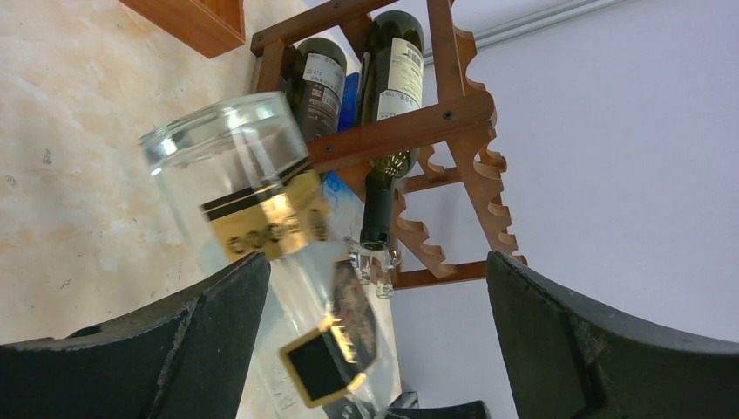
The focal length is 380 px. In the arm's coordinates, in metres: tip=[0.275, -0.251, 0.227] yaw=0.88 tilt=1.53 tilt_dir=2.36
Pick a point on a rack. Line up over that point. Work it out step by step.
Rack: pixel (455, 122)
Spot straight below the gripper: (41, 324)
Error right in the image ≈ 0.095 m
Error up in the image ≈ 0.161 m
Image right, in the arm's axes = (cos(yaw), sin(yaw)) = (cos(0.88), sin(0.88)) = (0.637, 0.771)
Image up, in the arm's axes = (-sin(yaw), cos(yaw)) = (-0.771, 0.637)
Move = error right * image right + error up * image up = 0.095 * (0.637, 0.771) + 0.161 * (-0.771, 0.637) = (-0.064, 0.176) m
New position = tip + move = (0.275, -0.251) + (-0.064, 0.176) = (0.211, -0.075) m
Length of the move = sqrt((-0.064)^2 + 0.176^2) = 0.187 m
Already lined up (within 0.02 m)? 0.187 >= 0.02, so no
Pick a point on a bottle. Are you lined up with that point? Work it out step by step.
Bottle: pixel (391, 86)
Spot straight below the gripper: (41, 324)
Error right in the image ≈ 0.121 m
Error up in the image ≈ 0.270 m
Image right, in the arm's axes = (cos(yaw), sin(yaw)) = (cos(0.88), sin(0.88)) = (0.637, 0.771)
Image up, in the arm's axes = (-sin(yaw), cos(yaw)) = (-0.771, 0.637)
Move = error right * image right + error up * image up = 0.121 * (0.637, 0.771) + 0.270 * (-0.771, 0.637) = (-0.131, 0.265) m
New position = tip + move = (0.275, -0.251) + (-0.131, 0.265) = (0.144, 0.014) m
Length of the move = sqrt((-0.131)^2 + 0.265^2) = 0.296 m
Lined up (within 0.02 m)? 0.296 >= 0.02, so no
